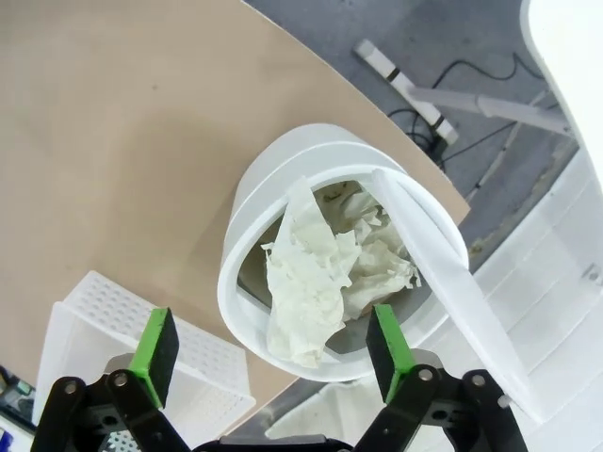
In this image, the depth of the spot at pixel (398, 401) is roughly 0.08 m.
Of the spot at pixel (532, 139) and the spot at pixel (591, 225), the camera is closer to the spot at pixel (591, 225).
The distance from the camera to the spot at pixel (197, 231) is 0.30 m.
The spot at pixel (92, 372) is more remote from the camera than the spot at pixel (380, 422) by 0.29 m.
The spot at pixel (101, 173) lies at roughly 0.27 m from the camera.
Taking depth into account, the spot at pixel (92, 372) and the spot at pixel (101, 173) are 0.28 m apart.
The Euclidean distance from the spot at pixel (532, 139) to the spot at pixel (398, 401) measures 1.59 m.
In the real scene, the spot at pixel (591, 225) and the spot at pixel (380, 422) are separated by 1.47 m, point to point.
